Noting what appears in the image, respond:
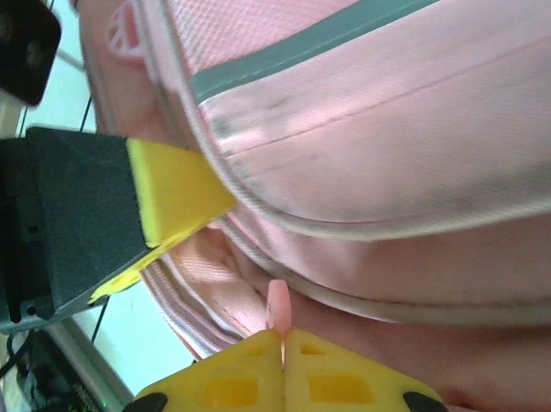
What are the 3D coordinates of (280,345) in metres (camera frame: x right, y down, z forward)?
(0.001, 0.030, 0.081)

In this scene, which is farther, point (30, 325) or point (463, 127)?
point (30, 325)

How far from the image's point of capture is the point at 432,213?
96 mm

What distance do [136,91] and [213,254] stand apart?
76 millimetres

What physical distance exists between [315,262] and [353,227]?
0.023 m

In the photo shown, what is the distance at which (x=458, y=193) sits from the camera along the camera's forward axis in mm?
94

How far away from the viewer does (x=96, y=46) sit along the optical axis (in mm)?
162

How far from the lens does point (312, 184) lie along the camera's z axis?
0.111 m

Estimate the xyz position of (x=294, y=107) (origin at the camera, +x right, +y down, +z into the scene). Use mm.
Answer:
(6, -28, 109)

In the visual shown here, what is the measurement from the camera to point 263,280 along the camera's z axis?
0.130 metres

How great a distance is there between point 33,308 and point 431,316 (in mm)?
121

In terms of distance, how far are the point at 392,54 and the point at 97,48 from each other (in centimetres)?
12.6

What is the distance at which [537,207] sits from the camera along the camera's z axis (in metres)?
0.085

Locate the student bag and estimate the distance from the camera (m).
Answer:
(400,122), 0.100 m

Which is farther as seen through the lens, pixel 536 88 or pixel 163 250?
pixel 163 250

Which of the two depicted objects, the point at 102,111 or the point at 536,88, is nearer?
the point at 536,88

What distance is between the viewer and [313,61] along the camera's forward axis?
0.107 meters

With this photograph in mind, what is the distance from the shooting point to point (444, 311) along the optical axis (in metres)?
0.105
